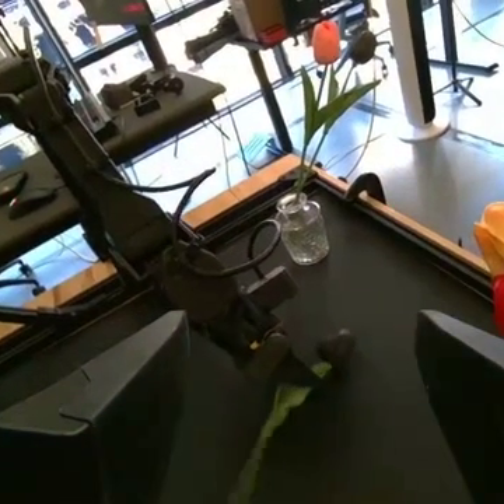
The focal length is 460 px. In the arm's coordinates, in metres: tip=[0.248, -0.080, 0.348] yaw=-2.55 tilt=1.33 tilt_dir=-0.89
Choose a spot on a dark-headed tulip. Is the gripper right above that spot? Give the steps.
Dark-headed tulip: pixel (333, 345)
Where the gripper would land: below the image
Error right in the image ≈ -0.043 m
Error up in the image ≈ 0.286 m
Image right, in the arm's axes = (cos(yaw), sin(yaw)) = (cos(-2.55), sin(-2.55)) = (-0.830, -0.558)
Image up, in the arm's axes = (-sin(yaw), cos(yaw)) = (0.558, -0.830)
Move = error right * image right + error up * image up = -0.043 * (-0.830, -0.558) + 0.286 * (0.558, -0.830) = (0.195, -0.213) m
Target = tip + move = (0.248, -0.080) + (0.195, -0.213) = (0.443, -0.293) m
Length of the move = sqrt(0.195^2 + (-0.213)^2) = 0.289 m
Lined up (within 0.02 m)? 0.289 >= 0.02, so no
